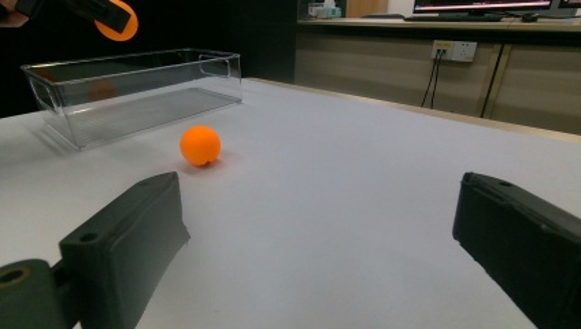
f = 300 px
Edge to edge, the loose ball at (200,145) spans 1.5 inches.
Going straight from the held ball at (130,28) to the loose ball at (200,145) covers 5.9 inches.
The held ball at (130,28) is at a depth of 12.1 inches.
